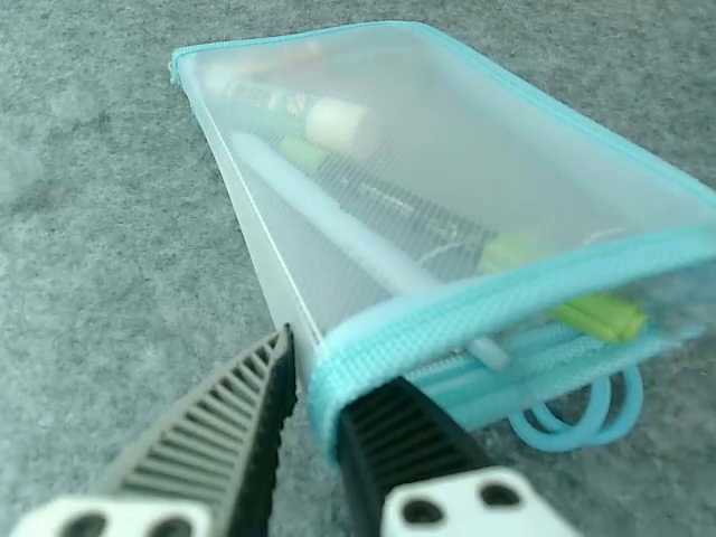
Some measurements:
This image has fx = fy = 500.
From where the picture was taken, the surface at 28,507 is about 6.6 inches away.
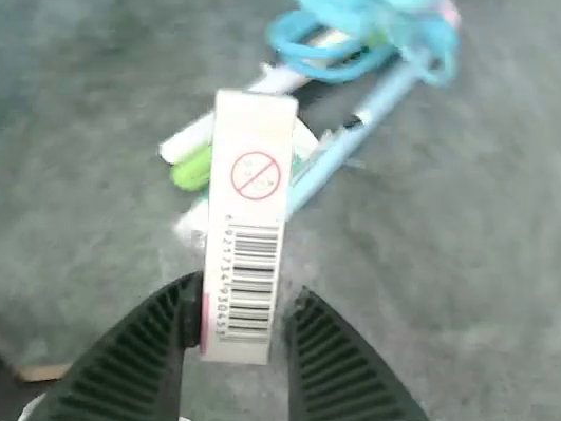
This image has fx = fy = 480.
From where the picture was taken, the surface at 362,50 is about 9.3 inches away.
